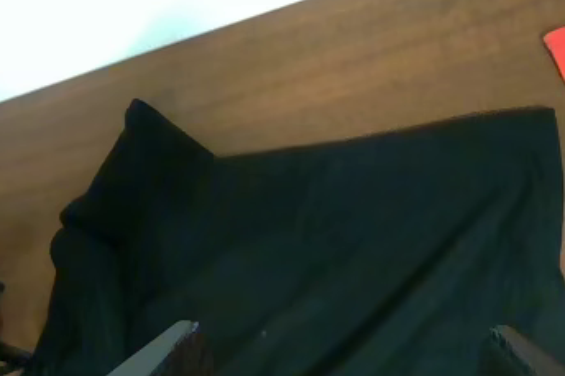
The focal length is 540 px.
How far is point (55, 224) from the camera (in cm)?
65.8
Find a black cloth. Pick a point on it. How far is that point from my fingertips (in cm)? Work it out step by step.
Where the fingertips would meet: pixel (339, 350), depth ~ 9.5 cm
Black cloth: pixel (347, 253), depth ~ 52.4 cm
Forward = object depth - fingertip depth = 52.4 - 9.5 = 42.9 cm
Right of the fingertips ~ 0.7 cm
Down from the fingertips ~ 6.2 cm
Straight-line distance = sqrt(forward**2 + right**2 + down**2) = sqrt(42.9**2 + 0.7**2 + 6.2**2) = 43.4 cm
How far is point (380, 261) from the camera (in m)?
0.510
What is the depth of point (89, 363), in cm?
53.7
